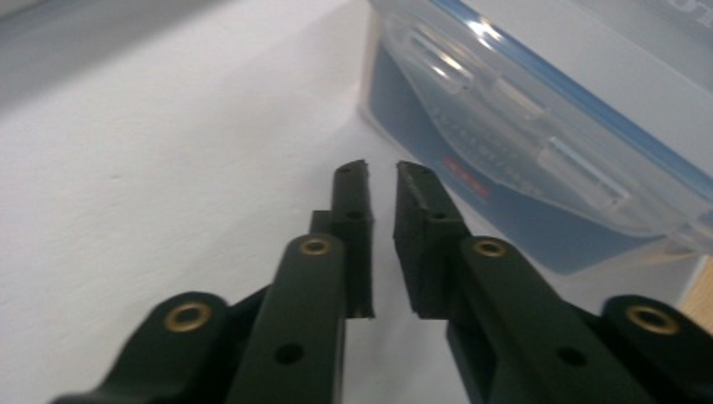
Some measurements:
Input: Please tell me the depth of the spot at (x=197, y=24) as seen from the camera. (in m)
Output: 0.17 meters.
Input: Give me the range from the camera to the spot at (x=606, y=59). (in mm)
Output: 186 millimeters.
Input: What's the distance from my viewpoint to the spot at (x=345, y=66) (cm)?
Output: 17 centimeters.
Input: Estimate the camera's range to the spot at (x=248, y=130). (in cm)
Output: 15 centimeters.
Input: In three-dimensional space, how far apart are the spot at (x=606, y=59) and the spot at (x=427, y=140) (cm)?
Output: 13 centimeters.
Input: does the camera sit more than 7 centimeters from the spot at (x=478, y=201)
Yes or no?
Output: Yes.
